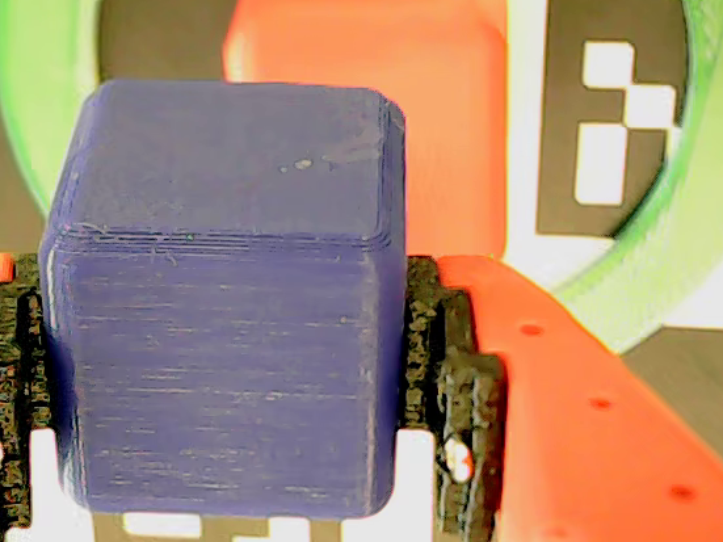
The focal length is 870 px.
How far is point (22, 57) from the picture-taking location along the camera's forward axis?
95 millimetres

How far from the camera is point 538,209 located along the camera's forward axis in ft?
0.31

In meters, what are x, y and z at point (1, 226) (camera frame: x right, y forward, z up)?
(-0.044, 0.104, 0.005)

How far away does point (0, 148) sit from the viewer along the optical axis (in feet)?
0.33

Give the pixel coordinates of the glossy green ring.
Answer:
(722, 183)

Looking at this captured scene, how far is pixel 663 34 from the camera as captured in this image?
87mm

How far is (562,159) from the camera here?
0.307 ft

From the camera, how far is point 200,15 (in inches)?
3.60

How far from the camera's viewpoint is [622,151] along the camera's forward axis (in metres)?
0.09

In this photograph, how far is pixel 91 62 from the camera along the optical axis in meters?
0.10
